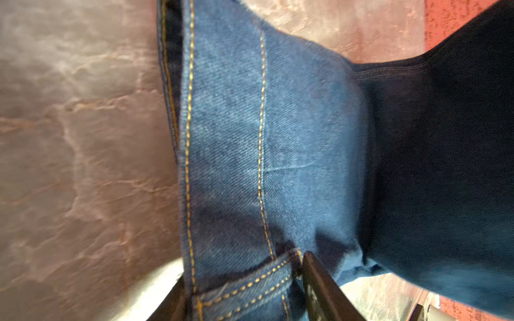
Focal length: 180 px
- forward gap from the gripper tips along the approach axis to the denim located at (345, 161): 77 millimeters
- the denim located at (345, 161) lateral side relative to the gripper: Right
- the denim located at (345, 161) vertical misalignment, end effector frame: 16 millimeters up
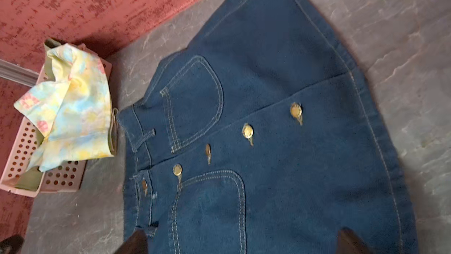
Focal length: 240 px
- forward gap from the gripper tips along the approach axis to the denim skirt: 200 millimeters
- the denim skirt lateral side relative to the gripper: Right
